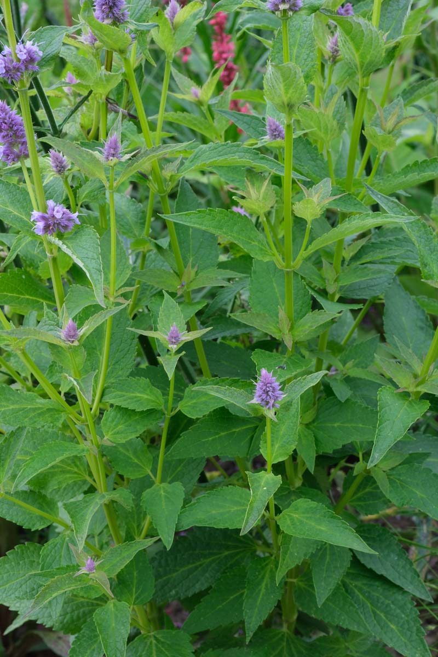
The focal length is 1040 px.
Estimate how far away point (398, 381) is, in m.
0.758
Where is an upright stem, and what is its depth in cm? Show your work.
Location: (269, 471)
Edges: (267, 417), (275, 551)
Apparent size = sqrt((275 - 267)^2 + (551 - 417)^2) = 134 px
Physical size: about 9.4 cm
Depth = focal length * physical size / apparent size = 1040 * 9.4 / 134 = 73.0 cm
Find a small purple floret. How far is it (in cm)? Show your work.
Location: (53, 219)
Edges: (32, 220), (76, 215)
Apparent size = sqrt((76 - 32)^2 + (220 - 215)^2) = 44 px
Physical size: about 3.2 cm
Depth = focal length * physical size / apparent size = 1040 * 3.2 / 44 = 75.6 cm
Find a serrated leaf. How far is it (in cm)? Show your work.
Location: (319, 525)
Edges: (283, 511), (373, 549)
Apparent size = sqrt((373 - 283)^2 + (549 - 511)^2) = 98 px
Physical size: about 6.9 cm
Depth = focal length * physical size / apparent size = 1040 * 6.9 / 98 = 73.2 cm
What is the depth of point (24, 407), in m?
0.762
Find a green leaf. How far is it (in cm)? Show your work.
Location: (353, 229)
Edges: (303, 254), (408, 216)
Apparent size = sqrt((408 - 303)^2 + (254 - 216)^2) = 112 px
Physical size: about 7.7 cm
Depth = focal length * physical size / apparent size = 1040 * 7.7 / 112 = 71.5 cm
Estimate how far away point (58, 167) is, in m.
0.792
